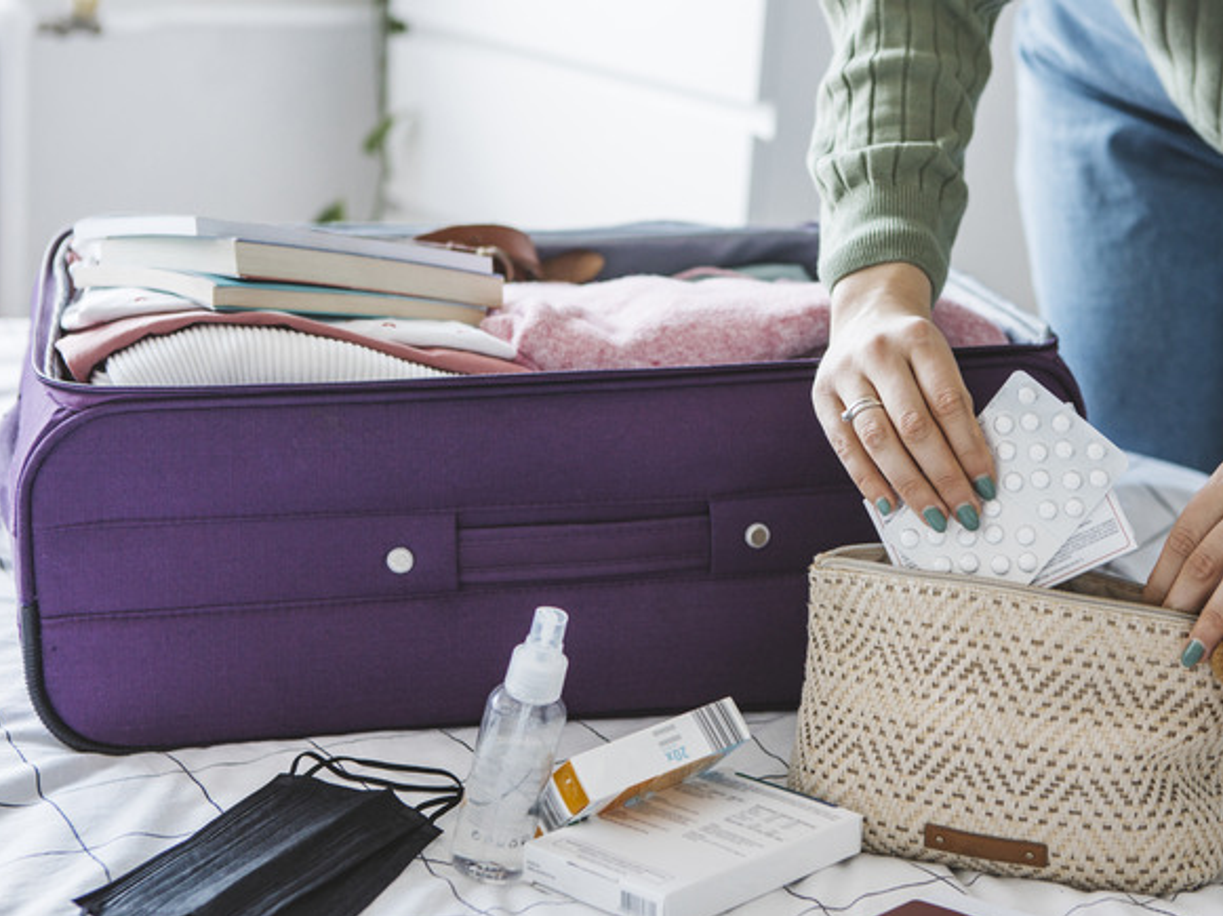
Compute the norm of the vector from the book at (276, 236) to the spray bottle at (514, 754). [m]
0.356 metres

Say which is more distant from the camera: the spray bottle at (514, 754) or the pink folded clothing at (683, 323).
The pink folded clothing

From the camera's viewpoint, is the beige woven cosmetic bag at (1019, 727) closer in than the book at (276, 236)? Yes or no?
Yes

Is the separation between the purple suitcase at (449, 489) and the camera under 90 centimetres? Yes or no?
No

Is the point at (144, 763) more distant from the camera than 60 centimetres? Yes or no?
Yes

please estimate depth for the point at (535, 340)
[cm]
133.7 centimetres

